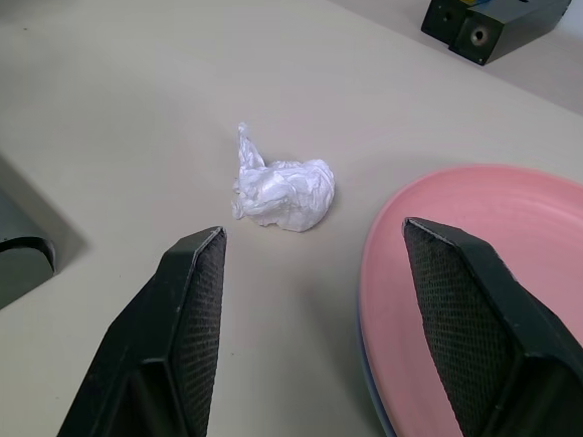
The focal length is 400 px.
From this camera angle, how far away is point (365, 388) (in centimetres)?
15.4

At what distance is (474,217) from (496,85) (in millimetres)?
192

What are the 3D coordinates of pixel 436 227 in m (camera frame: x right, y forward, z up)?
(0.033, 0.093, -0.002)

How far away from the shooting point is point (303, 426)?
142mm

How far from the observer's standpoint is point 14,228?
0.151m

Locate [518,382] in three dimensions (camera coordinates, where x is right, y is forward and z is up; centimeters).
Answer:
(3.4, 6.0, -2.5)

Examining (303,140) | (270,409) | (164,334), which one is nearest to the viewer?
(164,334)

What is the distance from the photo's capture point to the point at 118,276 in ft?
0.573

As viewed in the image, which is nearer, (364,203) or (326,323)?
(326,323)

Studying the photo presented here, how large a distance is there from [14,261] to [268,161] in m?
0.139

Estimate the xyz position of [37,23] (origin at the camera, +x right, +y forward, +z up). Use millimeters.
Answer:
(-211, 318, 162)

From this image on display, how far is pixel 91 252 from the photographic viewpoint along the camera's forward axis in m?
0.181

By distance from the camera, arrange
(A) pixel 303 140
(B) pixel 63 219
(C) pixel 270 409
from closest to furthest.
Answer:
(C) pixel 270 409 < (B) pixel 63 219 < (A) pixel 303 140

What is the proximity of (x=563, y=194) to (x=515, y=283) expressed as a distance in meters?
0.187

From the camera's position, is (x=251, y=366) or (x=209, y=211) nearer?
(x=251, y=366)

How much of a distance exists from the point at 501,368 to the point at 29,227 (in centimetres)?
17.2

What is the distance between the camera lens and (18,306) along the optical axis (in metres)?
0.160

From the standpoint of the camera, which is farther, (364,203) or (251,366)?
(364,203)

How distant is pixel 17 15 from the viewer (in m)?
0.323

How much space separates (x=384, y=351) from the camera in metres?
0.151

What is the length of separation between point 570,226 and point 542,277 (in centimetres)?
4.2

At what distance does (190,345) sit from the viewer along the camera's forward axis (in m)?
0.067

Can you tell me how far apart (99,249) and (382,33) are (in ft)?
1.109
